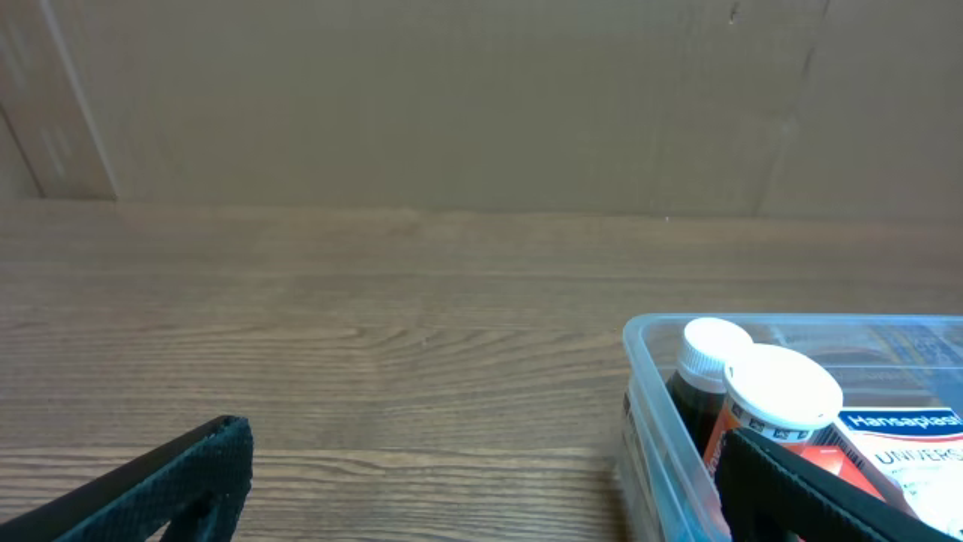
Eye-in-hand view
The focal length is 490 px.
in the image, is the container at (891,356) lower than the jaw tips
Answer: no
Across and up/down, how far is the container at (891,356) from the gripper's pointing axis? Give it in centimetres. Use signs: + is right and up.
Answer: 22.9, -8.9
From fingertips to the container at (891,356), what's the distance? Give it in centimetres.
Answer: 29.0
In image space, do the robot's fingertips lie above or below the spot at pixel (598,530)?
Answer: above
